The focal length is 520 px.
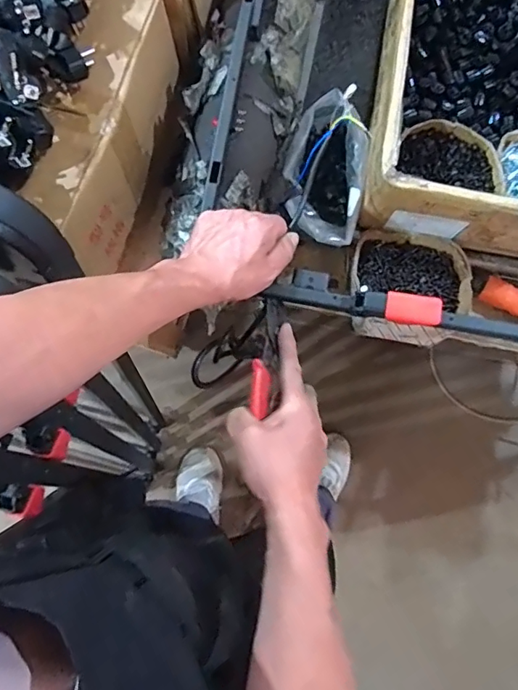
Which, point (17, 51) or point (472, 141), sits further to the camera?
point (472, 141)

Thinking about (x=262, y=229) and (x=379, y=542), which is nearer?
(x=262, y=229)

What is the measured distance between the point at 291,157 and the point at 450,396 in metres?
0.959

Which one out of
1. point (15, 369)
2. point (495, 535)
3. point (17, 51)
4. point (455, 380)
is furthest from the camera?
point (455, 380)

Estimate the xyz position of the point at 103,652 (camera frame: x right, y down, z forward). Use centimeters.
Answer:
(-9.0, 17.4, 32.7)

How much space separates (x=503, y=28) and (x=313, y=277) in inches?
21.23

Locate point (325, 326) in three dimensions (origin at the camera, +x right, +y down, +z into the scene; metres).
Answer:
(0.184, -0.060, 1.436)

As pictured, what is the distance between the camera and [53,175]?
1.762 feet

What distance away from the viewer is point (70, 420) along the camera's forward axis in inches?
24.78

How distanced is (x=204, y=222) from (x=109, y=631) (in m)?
0.356

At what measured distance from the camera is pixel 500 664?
4.999 ft

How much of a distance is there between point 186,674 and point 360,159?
2.027 ft

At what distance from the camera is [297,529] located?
461 millimetres

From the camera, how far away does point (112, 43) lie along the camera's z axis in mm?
551

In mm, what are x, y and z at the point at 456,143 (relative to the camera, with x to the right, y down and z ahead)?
(291, -299, 724)

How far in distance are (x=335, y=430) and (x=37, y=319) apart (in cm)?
112.8

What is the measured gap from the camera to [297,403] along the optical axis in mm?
526

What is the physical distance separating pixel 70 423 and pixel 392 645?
1.404 metres

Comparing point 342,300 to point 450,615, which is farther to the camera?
point 450,615

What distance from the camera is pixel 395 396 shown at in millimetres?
1437

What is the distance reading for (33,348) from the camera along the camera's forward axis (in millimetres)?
364

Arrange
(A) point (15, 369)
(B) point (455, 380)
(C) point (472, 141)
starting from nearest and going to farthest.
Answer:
(A) point (15, 369) → (C) point (472, 141) → (B) point (455, 380)

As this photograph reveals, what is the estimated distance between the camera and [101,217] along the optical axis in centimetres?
60.5
